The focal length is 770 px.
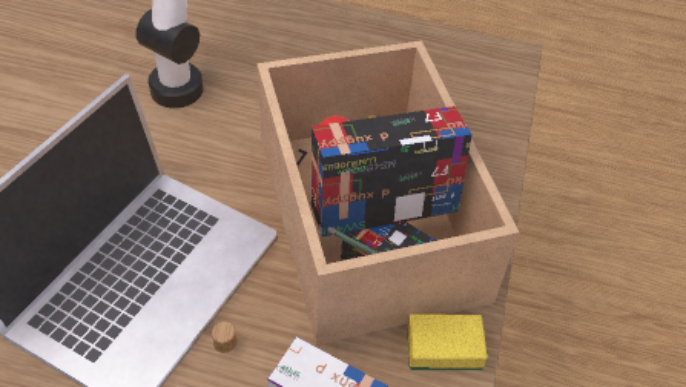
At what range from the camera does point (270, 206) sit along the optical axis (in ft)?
3.90

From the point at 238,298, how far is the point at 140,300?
0.13 m

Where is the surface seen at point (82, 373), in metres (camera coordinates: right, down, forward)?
(-0.324, 0.223, 0.998)

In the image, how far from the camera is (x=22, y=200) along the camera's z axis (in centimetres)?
97.3

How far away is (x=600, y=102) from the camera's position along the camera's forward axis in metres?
2.45

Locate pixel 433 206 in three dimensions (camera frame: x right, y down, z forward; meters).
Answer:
(0.127, 0.018, 1.071)

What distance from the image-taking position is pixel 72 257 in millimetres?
1088

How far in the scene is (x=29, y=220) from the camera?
3.267 ft

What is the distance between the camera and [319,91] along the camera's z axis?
3.933 ft

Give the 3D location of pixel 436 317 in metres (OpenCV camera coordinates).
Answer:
(0.126, 0.165, 1.038)

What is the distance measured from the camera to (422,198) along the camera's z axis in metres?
1.05

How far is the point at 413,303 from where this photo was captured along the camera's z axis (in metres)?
1.03

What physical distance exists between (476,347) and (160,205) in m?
0.51

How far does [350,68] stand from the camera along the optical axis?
3.862 feet

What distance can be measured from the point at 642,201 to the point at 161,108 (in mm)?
1479

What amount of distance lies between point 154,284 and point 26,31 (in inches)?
24.57
